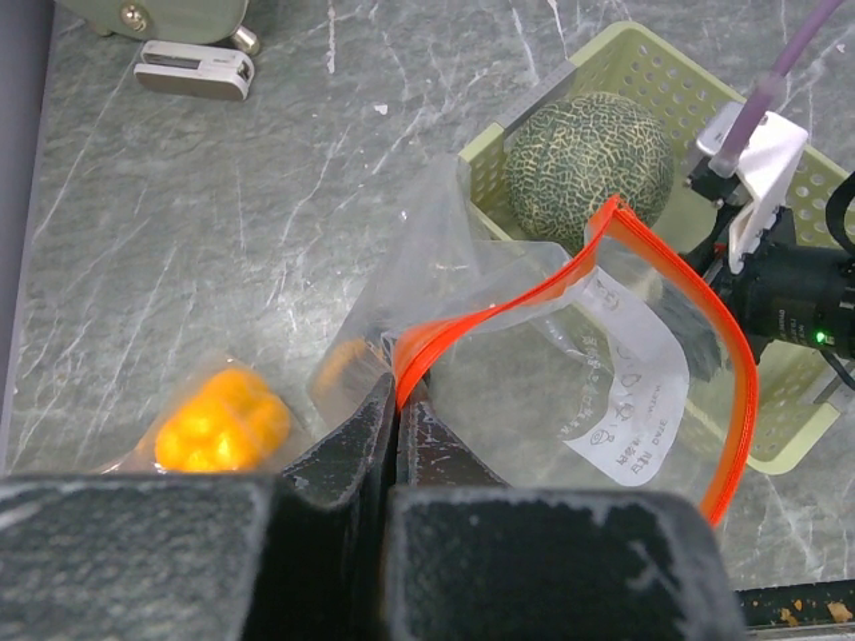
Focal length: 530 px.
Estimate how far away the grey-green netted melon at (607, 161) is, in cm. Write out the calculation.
True size ≈ 11.0 cm
Edges: (509, 198), (667, 140)
Size in pixels = √((667 - 509)² + (198 - 140)²) = 168 px
Distance from the camera = focal length · true size / size in pixels = 530 · 11.0 / 168 = 34.7 cm
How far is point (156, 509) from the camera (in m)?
0.032
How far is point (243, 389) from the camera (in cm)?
35.2
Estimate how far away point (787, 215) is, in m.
0.298
